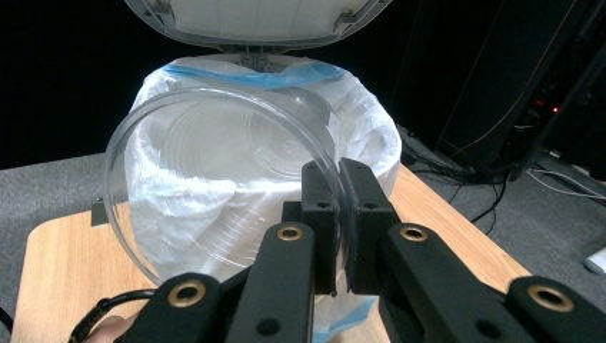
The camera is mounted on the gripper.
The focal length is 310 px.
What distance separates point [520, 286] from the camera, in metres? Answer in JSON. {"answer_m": 0.06}
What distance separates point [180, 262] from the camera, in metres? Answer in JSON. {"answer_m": 0.19}
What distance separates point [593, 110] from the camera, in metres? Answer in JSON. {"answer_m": 1.65}
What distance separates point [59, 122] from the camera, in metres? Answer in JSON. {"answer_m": 1.10}
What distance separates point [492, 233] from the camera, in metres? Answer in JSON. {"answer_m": 1.35}
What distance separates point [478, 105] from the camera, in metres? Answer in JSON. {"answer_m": 1.38}
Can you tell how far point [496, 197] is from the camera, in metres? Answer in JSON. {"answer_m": 1.54}
